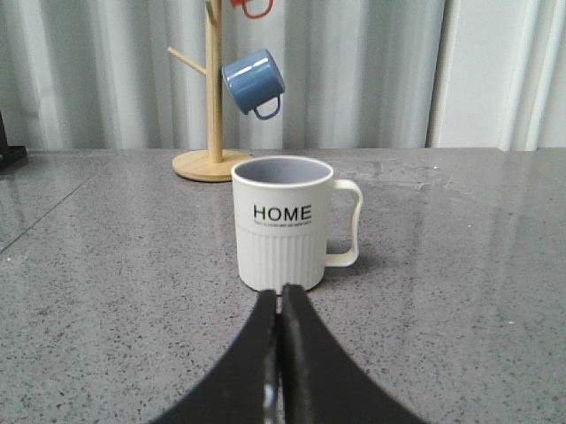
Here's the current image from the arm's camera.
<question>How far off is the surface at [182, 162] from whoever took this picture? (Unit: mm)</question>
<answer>Maybe 655 millimeters.</answer>
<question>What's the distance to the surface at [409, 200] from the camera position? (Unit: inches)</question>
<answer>The camera is 22.0 inches from the surface at [409, 200].</answer>
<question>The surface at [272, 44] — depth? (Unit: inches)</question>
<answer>Estimated at 29.3 inches.</answer>
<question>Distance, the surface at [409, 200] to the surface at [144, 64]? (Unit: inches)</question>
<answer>Roughly 19.7 inches.</answer>
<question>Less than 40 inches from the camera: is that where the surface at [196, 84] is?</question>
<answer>yes</answer>
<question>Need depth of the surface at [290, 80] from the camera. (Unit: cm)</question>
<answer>The camera is 77.1 centimeters from the surface at [290, 80].</answer>
